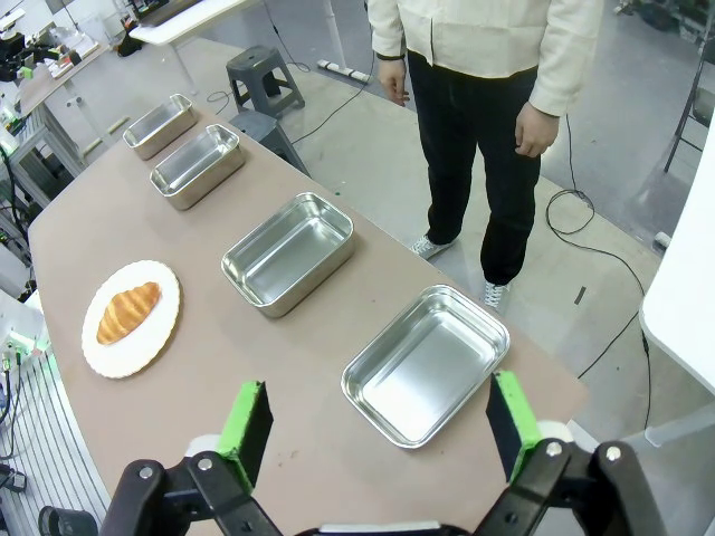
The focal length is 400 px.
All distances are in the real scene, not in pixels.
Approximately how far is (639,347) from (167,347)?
1.524 meters

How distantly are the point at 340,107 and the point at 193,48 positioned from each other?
7.209ft

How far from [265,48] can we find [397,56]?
1.592m

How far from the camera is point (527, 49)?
2.110 feet

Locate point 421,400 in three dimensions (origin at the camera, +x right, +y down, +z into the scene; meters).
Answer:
(0.078, 0.152, 0.476)

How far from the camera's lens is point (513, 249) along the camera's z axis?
1251 millimetres

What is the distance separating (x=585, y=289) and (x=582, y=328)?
170mm

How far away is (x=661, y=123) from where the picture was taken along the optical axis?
1792 mm

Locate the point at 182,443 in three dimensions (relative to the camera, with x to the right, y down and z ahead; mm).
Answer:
(-245, 234, 495)

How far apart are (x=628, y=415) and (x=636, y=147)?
4.669ft

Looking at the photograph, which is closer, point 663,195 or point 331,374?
point 331,374

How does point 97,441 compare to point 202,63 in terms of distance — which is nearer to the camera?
point 97,441

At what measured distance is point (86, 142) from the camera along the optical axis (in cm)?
275.1

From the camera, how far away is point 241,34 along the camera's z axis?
10.662 ft

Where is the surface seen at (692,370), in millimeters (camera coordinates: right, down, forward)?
(468, 132, 417)

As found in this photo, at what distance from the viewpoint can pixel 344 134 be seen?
85.25 inches

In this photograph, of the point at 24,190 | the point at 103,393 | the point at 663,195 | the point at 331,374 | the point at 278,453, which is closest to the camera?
the point at 278,453

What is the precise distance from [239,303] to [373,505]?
0.350m

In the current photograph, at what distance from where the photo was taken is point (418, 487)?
16.59 inches

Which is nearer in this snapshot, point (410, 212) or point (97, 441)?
point (97, 441)

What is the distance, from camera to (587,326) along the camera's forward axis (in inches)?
52.88

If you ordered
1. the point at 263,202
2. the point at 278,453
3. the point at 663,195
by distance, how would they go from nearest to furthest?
the point at 278,453 < the point at 263,202 < the point at 663,195

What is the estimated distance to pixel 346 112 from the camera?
2.272 meters
